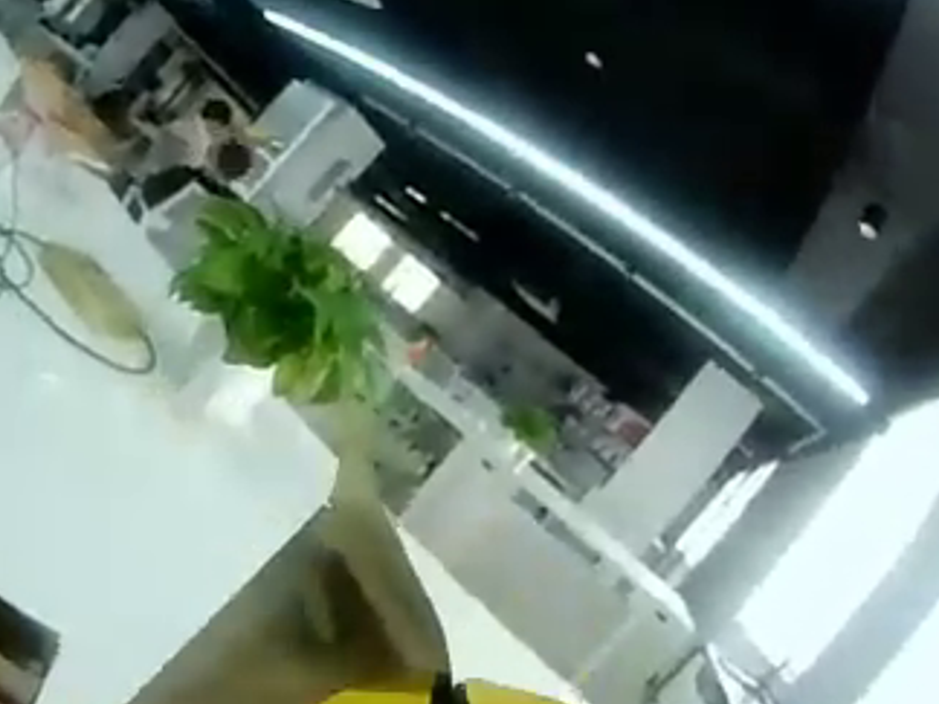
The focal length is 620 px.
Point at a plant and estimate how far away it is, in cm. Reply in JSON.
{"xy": [276, 294], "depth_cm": 78.6}
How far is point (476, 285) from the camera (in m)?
6.137
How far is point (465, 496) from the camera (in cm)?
122.9
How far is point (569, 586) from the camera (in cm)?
111.6
